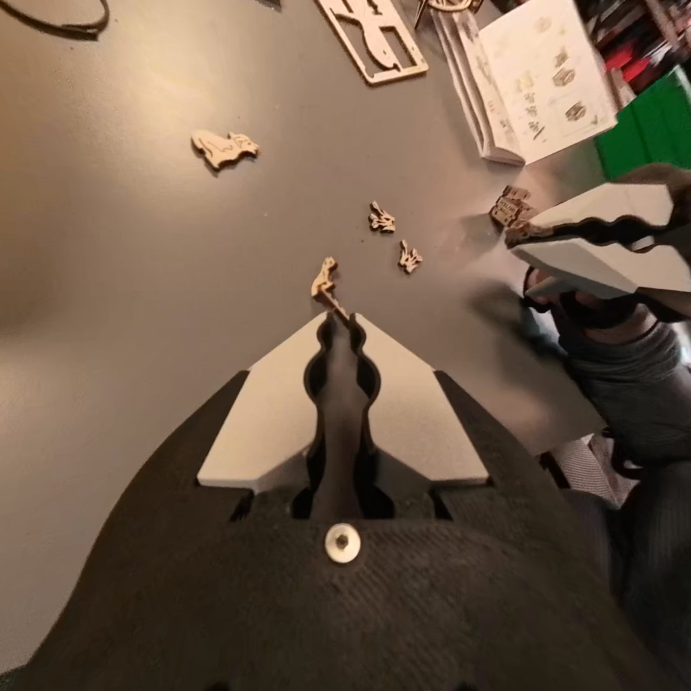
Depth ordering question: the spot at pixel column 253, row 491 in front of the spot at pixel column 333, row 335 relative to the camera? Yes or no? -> yes
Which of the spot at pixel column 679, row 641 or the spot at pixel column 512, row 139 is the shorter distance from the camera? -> the spot at pixel column 679, row 641
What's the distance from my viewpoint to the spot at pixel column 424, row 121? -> 9.5 inches
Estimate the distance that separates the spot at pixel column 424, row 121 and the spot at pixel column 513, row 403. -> 9.5 inches
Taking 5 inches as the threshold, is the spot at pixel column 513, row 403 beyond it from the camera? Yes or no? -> yes
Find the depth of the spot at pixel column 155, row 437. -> 4.2 inches
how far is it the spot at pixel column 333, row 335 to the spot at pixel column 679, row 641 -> 10.9 inches
